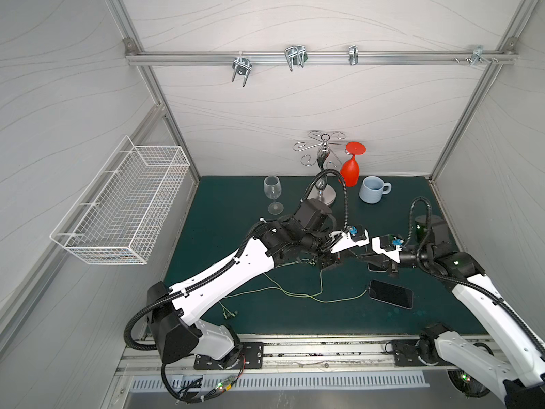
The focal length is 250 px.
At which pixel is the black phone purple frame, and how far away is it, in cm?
(376, 291), 88.2 cm
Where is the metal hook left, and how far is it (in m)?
(241, 65), 0.814 m
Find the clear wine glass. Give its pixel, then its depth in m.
(272, 184), 0.990 m
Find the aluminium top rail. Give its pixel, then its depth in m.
(135, 58), 0.789 m
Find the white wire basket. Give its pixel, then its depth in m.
(121, 216), 0.697 m
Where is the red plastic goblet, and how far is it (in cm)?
(349, 170), 98.6 cm
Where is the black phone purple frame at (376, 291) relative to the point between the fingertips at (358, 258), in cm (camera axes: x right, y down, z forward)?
10.4, 16.2, 19.6
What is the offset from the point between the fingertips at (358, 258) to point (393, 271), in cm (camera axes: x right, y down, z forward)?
7.1, 1.5, -7.5
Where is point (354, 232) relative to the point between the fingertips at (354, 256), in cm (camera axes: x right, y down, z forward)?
-2.1, -7.9, -11.3
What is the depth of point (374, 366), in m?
0.74
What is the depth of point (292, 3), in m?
0.73
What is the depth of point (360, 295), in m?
0.86
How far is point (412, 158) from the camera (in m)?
1.18
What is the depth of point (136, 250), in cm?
56.8
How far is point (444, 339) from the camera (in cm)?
62.9
